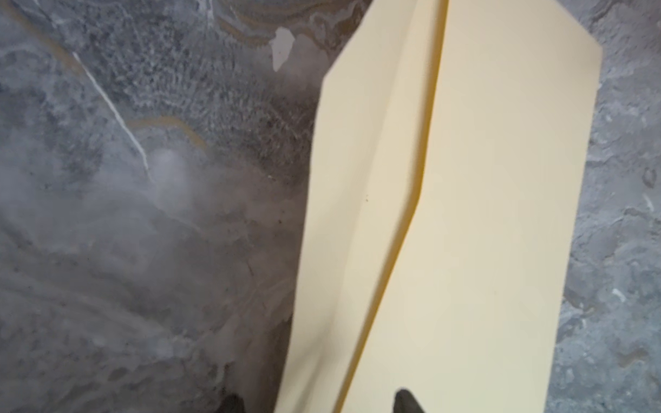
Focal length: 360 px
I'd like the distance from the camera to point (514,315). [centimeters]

About 15.2 cm

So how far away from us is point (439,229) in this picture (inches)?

About 5.3 in

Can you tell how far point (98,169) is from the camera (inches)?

About 3.4 in

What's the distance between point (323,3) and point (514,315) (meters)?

About 0.134 m

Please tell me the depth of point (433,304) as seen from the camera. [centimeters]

About 13.4 cm

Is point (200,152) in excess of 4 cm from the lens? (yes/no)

Yes

